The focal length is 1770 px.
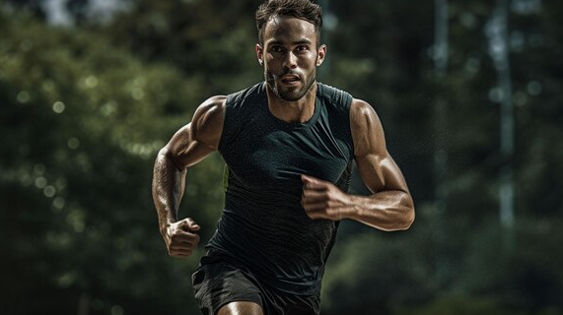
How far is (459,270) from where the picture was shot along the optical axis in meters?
42.6

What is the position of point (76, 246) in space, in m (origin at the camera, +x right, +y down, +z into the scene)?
(-3.15, 1.37, 27.10)

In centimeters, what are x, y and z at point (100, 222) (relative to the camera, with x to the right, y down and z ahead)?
(-283, 102, 2757)

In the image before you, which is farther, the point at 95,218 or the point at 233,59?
the point at 233,59

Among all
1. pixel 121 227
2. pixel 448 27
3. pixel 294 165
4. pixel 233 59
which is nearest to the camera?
pixel 294 165

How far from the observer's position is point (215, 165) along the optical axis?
93.3ft

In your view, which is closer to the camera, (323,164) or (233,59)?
(323,164)

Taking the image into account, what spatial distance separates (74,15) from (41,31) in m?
11.7

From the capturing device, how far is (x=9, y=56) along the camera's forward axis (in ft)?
101

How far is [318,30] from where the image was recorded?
8132 millimetres

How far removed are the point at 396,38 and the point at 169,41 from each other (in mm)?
10057

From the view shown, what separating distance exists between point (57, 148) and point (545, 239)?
55.0 feet

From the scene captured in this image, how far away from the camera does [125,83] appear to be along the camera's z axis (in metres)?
33.3

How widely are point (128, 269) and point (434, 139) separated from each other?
20.8 meters

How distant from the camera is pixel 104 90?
31.3 meters

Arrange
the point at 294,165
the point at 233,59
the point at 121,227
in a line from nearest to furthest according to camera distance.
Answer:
the point at 294,165
the point at 121,227
the point at 233,59

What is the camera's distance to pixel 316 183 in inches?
287

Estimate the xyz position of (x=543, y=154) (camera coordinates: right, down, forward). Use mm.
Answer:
(6726, -89, 45297)

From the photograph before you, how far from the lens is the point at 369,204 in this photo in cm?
774

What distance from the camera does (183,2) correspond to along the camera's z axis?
4499 centimetres

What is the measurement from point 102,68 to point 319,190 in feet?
98.4

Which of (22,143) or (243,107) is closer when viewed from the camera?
(243,107)

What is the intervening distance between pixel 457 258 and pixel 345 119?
35406mm
